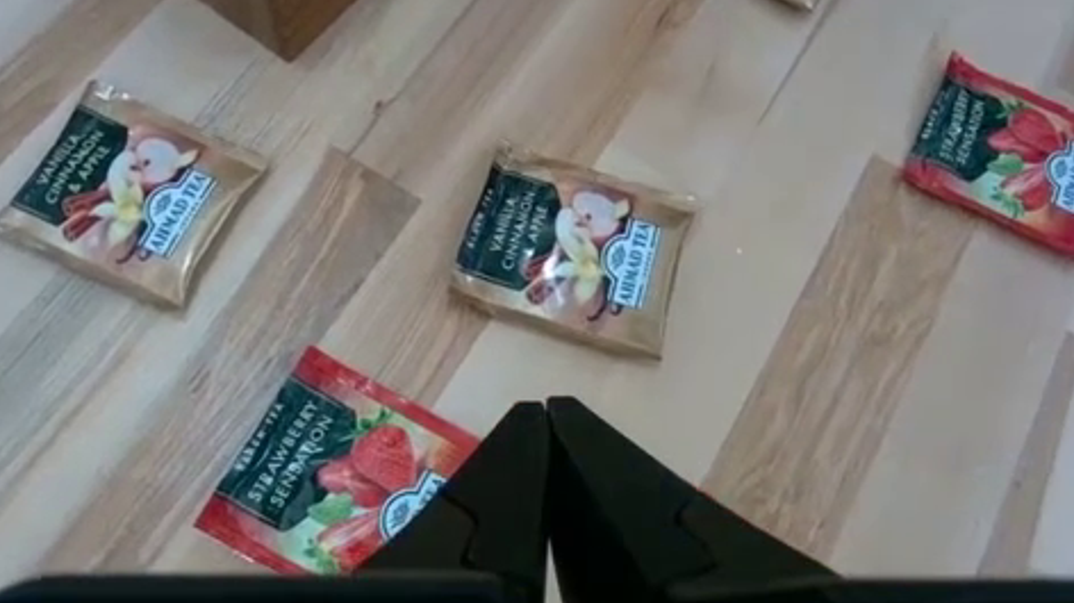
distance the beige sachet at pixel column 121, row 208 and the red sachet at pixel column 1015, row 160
A straight line from the beige sachet at pixel column 121, row 208 to the red sachet at pixel column 1015, row 160 would be 33 centimeters long.
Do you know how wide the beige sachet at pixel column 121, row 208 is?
The real width of the beige sachet at pixel column 121, row 208 is roughly 7 centimeters.
